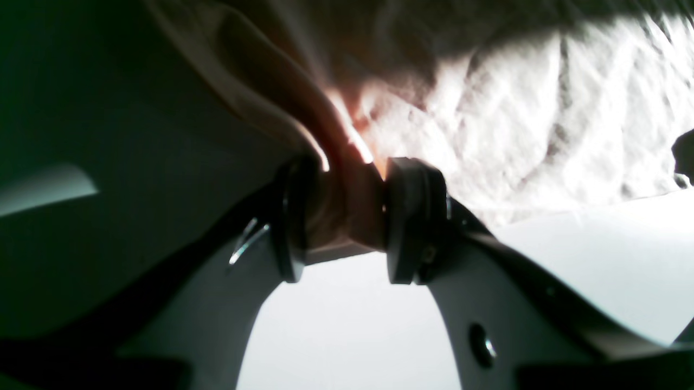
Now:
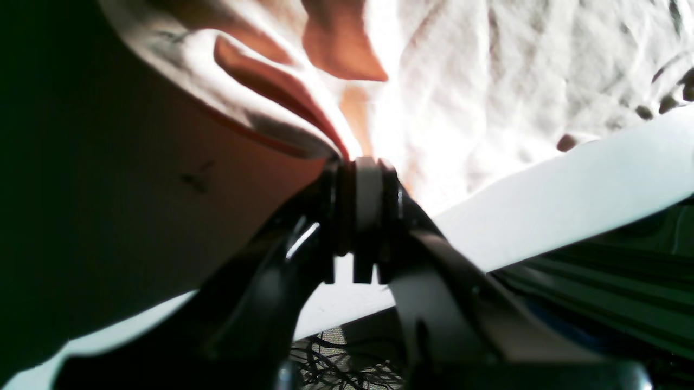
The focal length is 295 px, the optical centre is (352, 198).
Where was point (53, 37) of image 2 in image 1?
[34, 118]
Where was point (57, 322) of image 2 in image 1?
out of view
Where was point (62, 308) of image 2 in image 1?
out of view
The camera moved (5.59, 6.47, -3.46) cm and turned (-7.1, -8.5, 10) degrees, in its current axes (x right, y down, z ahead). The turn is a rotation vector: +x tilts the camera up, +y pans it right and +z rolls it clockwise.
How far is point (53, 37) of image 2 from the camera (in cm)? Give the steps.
Match in image 1: (34, 118)
Lens distortion: too large to triangulate
Depth ≈ 16.0 cm
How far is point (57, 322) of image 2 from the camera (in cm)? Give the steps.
Match in image 1: out of view, so can't triangulate
Depth ≈ 16.1 cm
